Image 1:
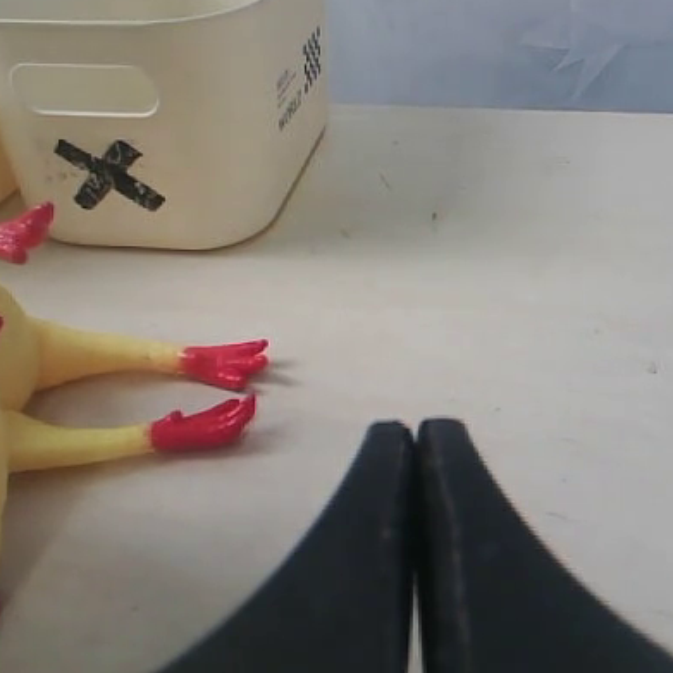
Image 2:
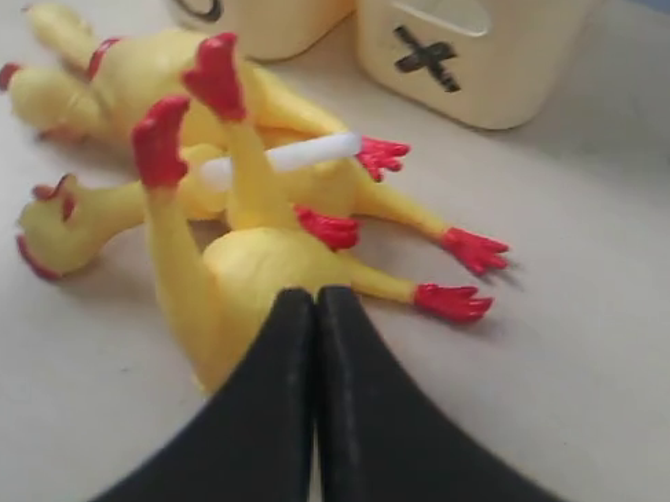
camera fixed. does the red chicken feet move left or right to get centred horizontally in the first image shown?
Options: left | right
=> right
